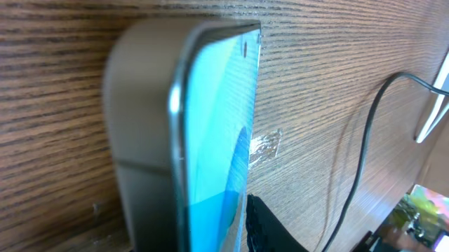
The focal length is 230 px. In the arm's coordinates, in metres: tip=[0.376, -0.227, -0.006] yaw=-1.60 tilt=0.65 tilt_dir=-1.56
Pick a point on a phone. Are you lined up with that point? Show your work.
Phone: pixel (179, 83)
Spot straight below the gripper: (208, 192)
Offset right in the image ≈ -0.018 m
Offset up in the image ≈ 0.056 m
Image right, in the arm's axes = (cos(yaw), sin(yaw)) = (cos(-1.60), sin(-1.60)) = (-0.029, -1.000)
Image up, in the arm's axes = (-sin(yaw), cos(yaw)) = (1.000, -0.029)
Move = offset right · image right + offset up · image up = -0.018 · (-0.029, -1.000) + 0.056 · (1.000, -0.029) = (0.057, 0.016) m
Goal = tip + move = (0.376, -0.227) + (0.057, 0.016) = (0.433, -0.211) m
Distance to move = √(0.057² + 0.016²) = 0.059 m
Lined up (within 0.02 m)? 0.059 ≥ 0.02, so no
